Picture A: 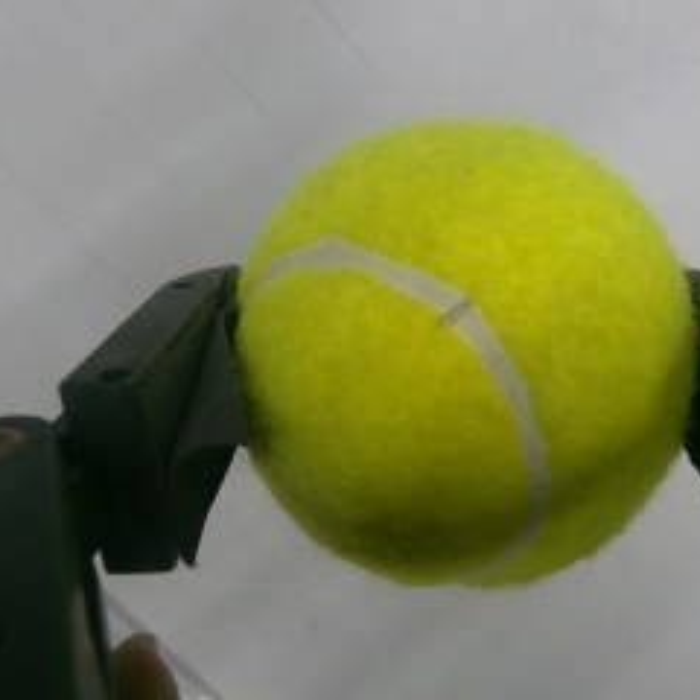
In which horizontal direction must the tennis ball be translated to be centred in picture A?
left
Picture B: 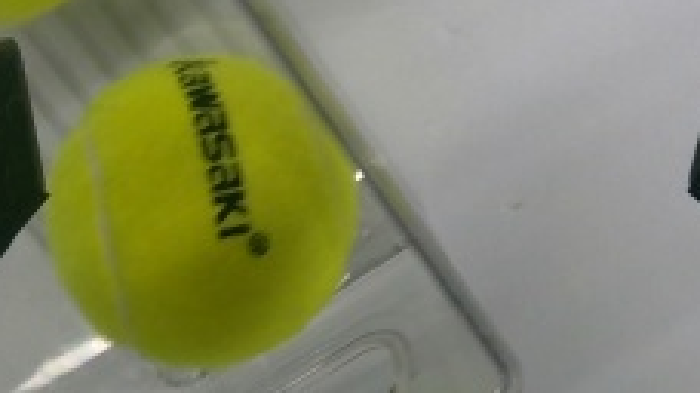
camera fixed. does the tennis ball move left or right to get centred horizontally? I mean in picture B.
right
